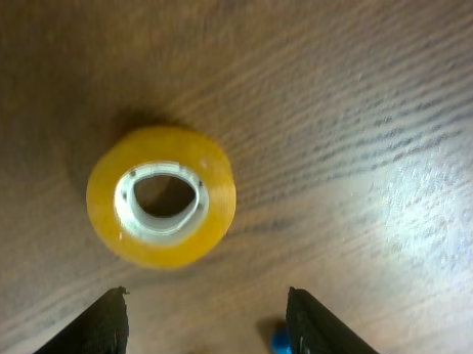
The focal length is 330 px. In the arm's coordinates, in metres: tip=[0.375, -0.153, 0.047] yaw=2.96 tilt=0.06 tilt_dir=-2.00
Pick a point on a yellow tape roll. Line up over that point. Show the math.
Yellow tape roll: at (158, 241)
Going straight down, the gripper lands at: (207, 237)
Error right in the image ≈ -0.020 m
Error up in the image ≈ -0.003 m
Image right, in the arm's axes = (cos(yaw), sin(yaw)) = (cos(2.96), sin(2.96)) = (-0.984, 0.181)
Image up, in the arm's axes = (-sin(yaw), cos(yaw)) = (-0.181, -0.984)
Move = error right × image right + error up × image up = -0.020 × (-0.984, 0.181) + (-0.003) × (-0.181, -0.984) = (0.020, -0.001) m
Target = tip + move = (0.375, -0.153) + (0.020, -0.001) = (0.395, -0.154) m
Length of the move = √(0.020² + (-0.001)²) = 0.02002 m
Lined up to begin with (within 0.02 m)? 0.02002 ≥ 0.02, so no
